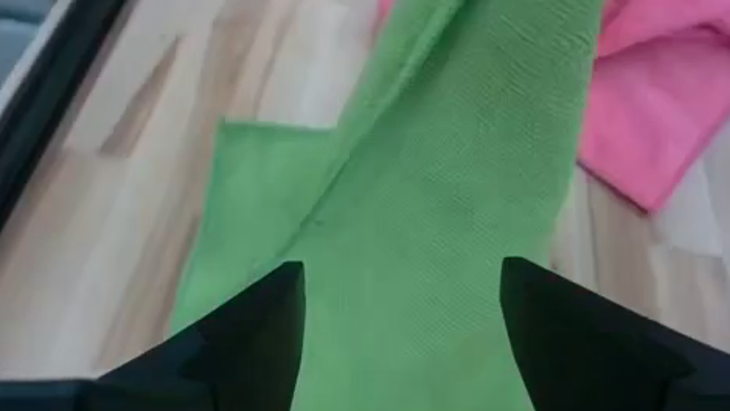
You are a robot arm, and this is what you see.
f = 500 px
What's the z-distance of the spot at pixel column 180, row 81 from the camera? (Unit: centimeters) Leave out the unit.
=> 32.0
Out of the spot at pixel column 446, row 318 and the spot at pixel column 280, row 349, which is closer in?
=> spot at pixel column 280, row 349
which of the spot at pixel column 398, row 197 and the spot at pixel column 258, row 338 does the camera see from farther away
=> spot at pixel column 398, row 197
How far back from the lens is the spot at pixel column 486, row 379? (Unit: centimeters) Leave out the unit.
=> 24.5
